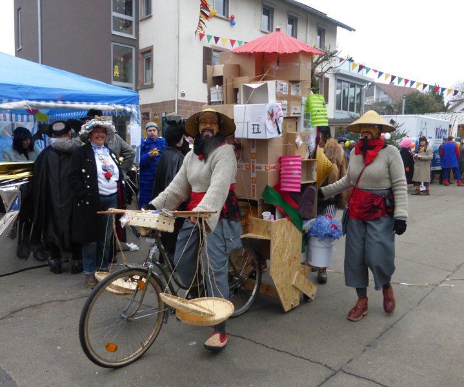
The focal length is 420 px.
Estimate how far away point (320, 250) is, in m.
4.402
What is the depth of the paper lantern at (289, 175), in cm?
389.5
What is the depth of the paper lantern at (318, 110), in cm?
418.0
